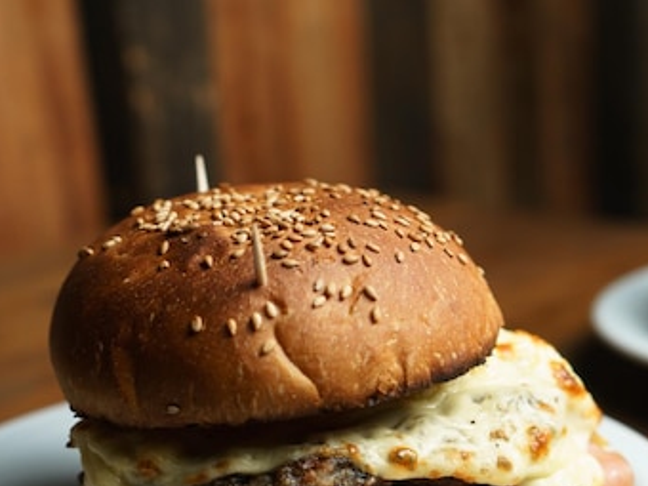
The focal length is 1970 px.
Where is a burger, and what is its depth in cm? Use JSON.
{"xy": [313, 427], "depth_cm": 49.8}
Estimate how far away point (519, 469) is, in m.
0.497
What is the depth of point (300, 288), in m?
0.487
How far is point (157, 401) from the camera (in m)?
0.484
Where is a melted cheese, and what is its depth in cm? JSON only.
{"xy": [389, 441], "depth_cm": 49.3}
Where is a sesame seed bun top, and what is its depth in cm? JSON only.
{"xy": [267, 307], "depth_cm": 48.4}
